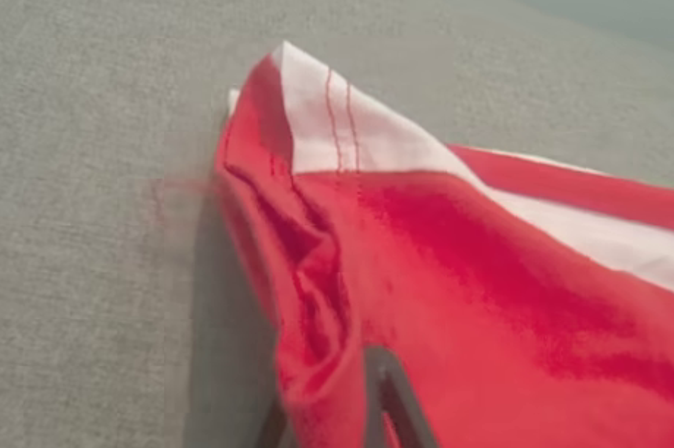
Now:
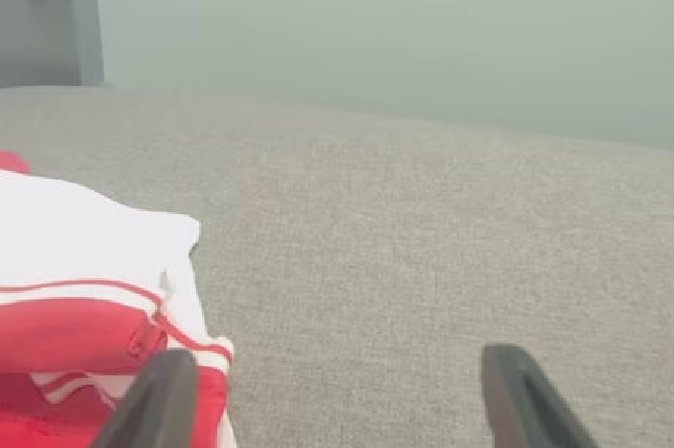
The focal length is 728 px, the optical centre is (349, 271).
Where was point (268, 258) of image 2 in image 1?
out of view
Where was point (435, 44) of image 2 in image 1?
out of view
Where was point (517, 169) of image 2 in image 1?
out of view
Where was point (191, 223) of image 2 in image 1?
out of view
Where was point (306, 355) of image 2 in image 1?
out of view
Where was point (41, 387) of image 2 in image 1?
out of view
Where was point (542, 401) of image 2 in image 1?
on the gripper
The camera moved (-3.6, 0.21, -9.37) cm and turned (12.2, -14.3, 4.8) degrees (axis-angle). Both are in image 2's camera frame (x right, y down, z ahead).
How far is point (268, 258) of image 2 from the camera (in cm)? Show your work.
Same point in image 1: out of view, so can't triangulate
Estimated depth ≈ 30.8 cm
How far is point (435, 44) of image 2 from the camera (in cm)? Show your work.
Same point in image 1: out of view, so can't triangulate
Estimated depth ≈ 74.5 cm
